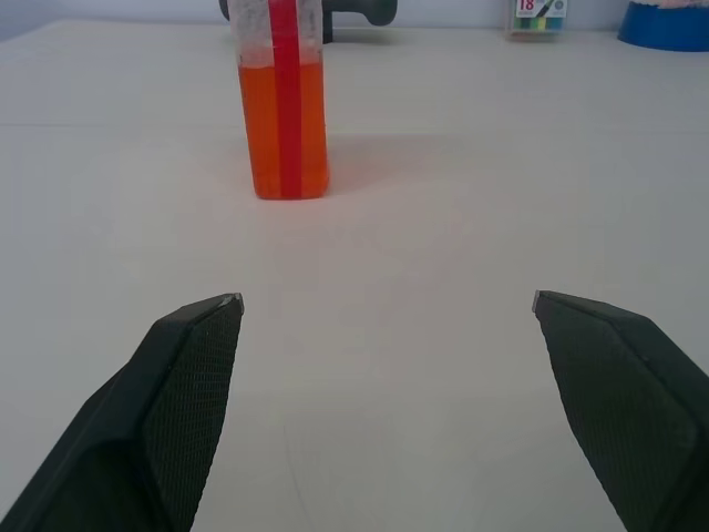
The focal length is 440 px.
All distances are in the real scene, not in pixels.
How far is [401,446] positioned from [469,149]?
222 millimetres

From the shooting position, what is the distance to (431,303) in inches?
6.82

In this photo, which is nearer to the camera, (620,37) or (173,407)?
(173,407)

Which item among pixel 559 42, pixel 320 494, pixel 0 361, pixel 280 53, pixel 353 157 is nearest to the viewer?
pixel 320 494

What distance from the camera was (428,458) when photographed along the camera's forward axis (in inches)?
4.79

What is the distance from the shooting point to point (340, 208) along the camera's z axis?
23.1 centimetres

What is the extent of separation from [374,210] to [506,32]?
476 millimetres

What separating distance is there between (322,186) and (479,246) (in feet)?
0.30

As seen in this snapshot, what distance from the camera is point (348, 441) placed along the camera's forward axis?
0.12 meters

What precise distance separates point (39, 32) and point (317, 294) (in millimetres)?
625

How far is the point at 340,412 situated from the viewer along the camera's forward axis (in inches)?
5.12

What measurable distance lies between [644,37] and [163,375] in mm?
694

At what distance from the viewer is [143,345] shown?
0.07 m

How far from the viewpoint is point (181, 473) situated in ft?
0.22

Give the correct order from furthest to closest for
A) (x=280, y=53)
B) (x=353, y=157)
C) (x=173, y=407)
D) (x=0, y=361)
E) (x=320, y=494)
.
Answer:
(x=353, y=157), (x=280, y=53), (x=0, y=361), (x=320, y=494), (x=173, y=407)

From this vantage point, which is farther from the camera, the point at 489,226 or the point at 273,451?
the point at 489,226

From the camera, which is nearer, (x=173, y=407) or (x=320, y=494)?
(x=173, y=407)

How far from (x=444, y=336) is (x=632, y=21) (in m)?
0.61

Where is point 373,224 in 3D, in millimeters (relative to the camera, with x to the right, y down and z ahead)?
(10, -22, 220)

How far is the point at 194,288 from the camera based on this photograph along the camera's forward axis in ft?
0.58

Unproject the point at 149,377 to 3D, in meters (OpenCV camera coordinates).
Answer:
(-0.030, 0.016, 0.064)

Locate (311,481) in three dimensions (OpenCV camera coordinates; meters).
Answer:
(-0.011, 0.056, 0.114)

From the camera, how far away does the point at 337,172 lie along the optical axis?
26.4cm
